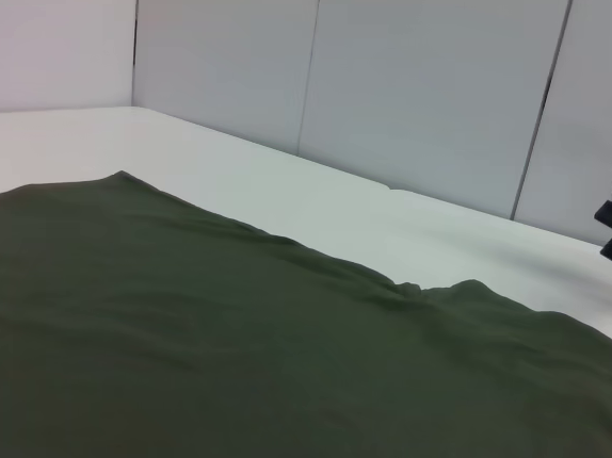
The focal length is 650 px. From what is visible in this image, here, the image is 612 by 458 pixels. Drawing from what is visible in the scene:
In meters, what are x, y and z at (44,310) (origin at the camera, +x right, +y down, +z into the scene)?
(-0.202, 0.063, 0.507)

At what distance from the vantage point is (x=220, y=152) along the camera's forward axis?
106.3 cm

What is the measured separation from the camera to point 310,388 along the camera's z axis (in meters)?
0.454

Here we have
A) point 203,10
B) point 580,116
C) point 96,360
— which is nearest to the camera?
point 96,360

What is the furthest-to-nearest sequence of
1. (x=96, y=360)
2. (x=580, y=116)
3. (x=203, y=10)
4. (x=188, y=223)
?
(x=203, y=10)
(x=580, y=116)
(x=188, y=223)
(x=96, y=360)

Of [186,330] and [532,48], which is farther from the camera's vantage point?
[532,48]

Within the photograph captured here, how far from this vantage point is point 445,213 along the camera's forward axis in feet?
3.026

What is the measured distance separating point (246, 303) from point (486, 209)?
0.517 m

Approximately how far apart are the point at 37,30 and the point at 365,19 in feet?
1.779

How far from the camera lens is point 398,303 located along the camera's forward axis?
0.596 m

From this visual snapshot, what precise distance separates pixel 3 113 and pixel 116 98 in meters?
0.228

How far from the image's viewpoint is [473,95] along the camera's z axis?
0.933 m

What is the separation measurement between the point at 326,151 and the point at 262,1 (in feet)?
0.886

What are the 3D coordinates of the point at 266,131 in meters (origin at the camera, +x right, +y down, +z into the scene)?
(-0.071, -0.173, 1.147)

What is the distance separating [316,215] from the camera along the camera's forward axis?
824 millimetres

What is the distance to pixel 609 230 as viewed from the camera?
879 mm

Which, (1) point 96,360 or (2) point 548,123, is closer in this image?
(1) point 96,360

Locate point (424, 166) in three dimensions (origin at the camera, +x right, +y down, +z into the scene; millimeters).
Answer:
(183, -96, 999)

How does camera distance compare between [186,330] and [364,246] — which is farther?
[364,246]

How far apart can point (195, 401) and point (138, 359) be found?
0.063m

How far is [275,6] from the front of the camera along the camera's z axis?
42.31 inches

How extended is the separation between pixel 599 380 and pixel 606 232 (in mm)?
428

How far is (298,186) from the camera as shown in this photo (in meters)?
0.943
